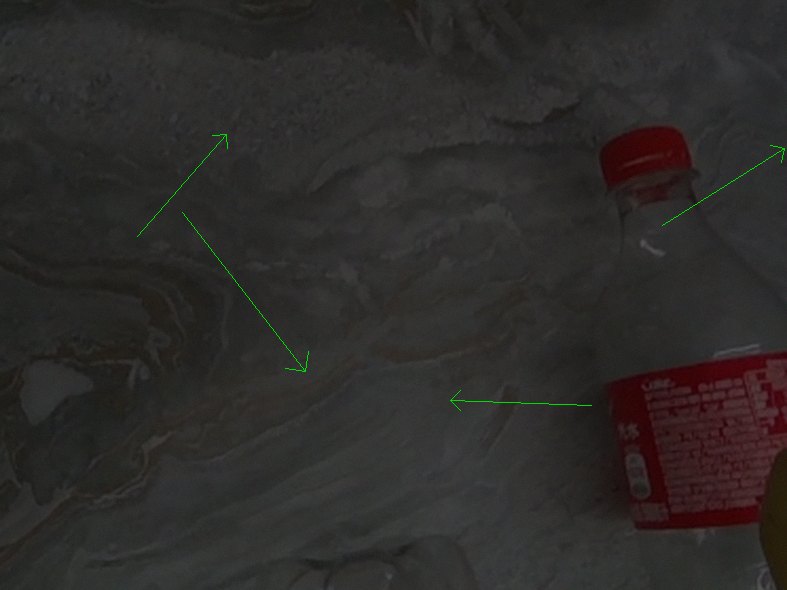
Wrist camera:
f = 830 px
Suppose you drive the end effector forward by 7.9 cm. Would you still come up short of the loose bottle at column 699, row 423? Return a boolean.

True

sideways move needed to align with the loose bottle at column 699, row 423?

10.3 cm to the right.

